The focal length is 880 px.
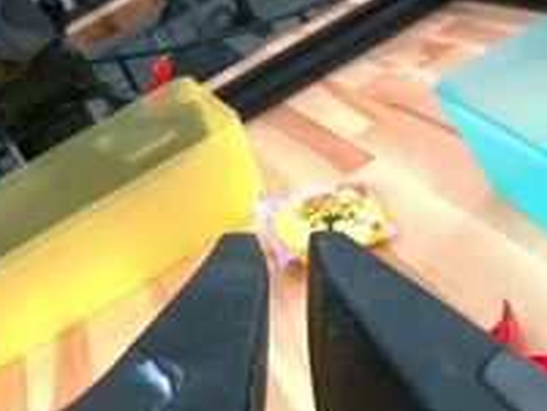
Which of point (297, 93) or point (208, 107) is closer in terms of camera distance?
point (208, 107)

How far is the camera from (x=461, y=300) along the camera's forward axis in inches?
16.52

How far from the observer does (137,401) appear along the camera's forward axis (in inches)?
2.64

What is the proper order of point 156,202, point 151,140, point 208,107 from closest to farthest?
point 156,202
point 208,107
point 151,140

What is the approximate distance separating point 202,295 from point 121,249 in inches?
19.22

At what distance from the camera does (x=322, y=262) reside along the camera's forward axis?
0.102 metres

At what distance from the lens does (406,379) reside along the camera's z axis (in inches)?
2.93

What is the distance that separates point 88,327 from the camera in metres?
0.566

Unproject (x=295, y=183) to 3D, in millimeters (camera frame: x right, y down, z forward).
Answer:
(14, -16, 616)

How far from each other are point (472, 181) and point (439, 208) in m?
0.028

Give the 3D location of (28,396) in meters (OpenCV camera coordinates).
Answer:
(-0.145, 0.111, 0.524)

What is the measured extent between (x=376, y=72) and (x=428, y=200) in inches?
9.46

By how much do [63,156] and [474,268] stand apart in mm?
398

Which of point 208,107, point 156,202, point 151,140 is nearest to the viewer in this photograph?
point 156,202

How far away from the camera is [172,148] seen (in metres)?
0.735

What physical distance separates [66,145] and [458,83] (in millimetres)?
359

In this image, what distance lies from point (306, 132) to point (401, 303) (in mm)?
602

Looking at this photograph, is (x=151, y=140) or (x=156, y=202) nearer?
(x=156, y=202)

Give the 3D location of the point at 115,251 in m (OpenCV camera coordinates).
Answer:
(-0.102, 0.029, 0.566)

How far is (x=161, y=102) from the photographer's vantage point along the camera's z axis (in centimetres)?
72.6

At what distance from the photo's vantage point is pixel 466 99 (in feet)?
1.582

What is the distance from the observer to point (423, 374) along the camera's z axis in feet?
0.242
